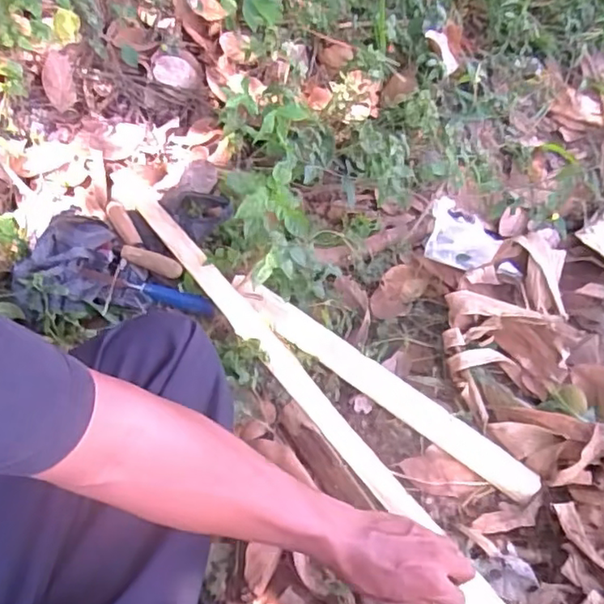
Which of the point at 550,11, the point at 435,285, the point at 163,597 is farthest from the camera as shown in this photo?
the point at 550,11

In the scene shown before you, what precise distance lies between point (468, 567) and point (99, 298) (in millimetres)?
535

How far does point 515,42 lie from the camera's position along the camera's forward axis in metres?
1.37

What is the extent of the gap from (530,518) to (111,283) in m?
0.60

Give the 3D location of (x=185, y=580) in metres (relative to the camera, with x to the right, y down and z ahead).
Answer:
(-0.091, 0.218, 0.480)

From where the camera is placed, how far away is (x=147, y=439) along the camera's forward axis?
38.2cm

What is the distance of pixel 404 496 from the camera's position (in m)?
0.67

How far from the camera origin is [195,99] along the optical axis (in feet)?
3.58

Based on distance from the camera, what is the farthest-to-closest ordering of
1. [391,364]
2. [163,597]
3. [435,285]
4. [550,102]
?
1. [550,102]
2. [435,285]
3. [391,364]
4. [163,597]

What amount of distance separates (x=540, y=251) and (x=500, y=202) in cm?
20.7

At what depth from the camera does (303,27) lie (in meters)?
1.21

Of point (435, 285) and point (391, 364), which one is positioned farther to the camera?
point (435, 285)

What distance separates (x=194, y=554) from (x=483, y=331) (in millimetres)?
488

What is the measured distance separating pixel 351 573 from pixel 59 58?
36.33 inches

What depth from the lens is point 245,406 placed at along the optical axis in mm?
728

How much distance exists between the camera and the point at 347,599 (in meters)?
0.59

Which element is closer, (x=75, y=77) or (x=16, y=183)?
(x=16, y=183)

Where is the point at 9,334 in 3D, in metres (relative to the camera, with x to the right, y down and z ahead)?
(-0.152, 0.017, 0.313)

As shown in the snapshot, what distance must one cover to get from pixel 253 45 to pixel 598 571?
989 millimetres

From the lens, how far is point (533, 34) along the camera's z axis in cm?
133.8

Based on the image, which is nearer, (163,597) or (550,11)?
(163,597)

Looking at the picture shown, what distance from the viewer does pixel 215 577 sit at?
61.3cm

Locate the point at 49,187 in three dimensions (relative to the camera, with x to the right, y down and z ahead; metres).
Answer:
(-0.385, -0.175, 0.912)
